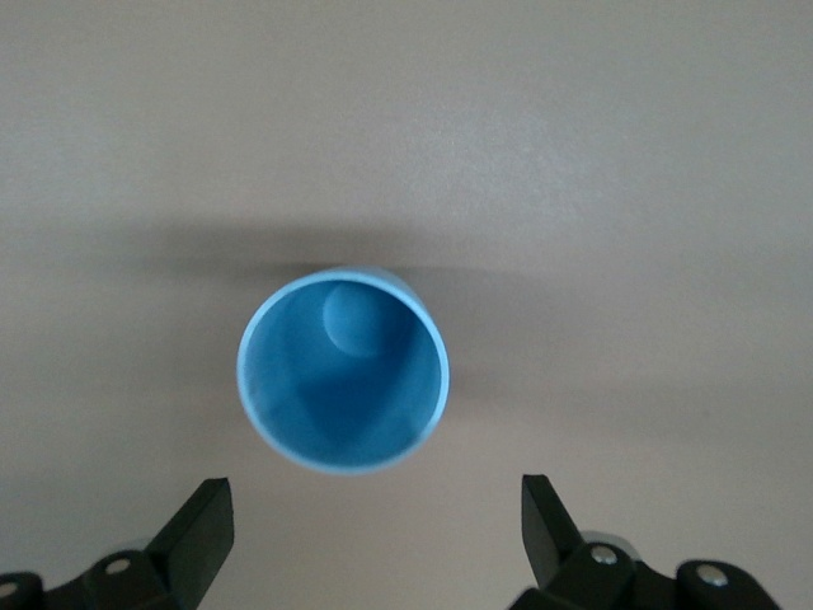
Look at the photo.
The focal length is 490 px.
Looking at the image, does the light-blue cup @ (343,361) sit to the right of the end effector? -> No
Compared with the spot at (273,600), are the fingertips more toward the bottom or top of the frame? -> Top
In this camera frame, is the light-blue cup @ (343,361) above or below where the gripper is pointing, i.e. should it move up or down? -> Up
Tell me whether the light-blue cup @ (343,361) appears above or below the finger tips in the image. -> Above
